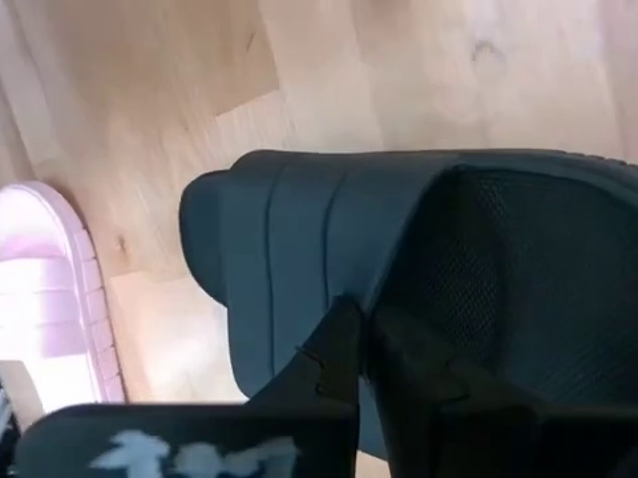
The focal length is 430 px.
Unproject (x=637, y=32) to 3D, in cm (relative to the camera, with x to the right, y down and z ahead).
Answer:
(11.7, -7.6, 15.7)

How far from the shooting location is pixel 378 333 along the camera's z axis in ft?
0.285

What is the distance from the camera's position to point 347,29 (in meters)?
0.203

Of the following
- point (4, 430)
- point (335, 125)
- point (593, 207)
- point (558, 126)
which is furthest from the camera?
point (4, 430)

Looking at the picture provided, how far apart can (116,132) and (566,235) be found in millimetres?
273

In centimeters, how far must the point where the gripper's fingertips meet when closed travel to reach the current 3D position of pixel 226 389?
22.2

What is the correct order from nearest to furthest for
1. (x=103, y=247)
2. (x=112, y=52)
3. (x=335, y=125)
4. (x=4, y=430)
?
(x=335, y=125) → (x=112, y=52) → (x=103, y=247) → (x=4, y=430)

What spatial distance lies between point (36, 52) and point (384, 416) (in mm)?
342

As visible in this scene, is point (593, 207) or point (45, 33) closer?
point (593, 207)

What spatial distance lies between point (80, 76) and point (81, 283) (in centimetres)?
14.4

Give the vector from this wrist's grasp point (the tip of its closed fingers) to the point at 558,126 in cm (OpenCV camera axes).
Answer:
(8.7, -6.5, 6.6)

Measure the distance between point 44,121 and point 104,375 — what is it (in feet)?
0.642

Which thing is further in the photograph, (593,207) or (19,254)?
(19,254)

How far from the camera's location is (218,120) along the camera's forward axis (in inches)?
9.74

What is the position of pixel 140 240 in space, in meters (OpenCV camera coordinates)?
(-0.125, 0.001, 0.300)

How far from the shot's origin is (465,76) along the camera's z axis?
0.609 feet

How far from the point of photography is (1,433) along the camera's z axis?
44.8cm

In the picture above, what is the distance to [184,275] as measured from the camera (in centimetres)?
29.0

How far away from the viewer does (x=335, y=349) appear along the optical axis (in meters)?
0.074

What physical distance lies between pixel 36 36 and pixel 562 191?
34.1 centimetres

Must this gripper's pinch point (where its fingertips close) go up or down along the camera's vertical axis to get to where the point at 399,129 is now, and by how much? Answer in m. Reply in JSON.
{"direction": "up", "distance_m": 0.071}

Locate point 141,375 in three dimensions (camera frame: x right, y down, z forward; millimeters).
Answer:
(-140, 107, 337)

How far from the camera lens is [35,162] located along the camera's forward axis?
0.330 meters

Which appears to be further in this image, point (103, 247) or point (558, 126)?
point (103, 247)

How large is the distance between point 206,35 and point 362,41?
91 mm

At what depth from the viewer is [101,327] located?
32.8 centimetres

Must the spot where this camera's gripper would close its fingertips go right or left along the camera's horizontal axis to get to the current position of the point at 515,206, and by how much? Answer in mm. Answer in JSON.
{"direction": "right", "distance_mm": 44}
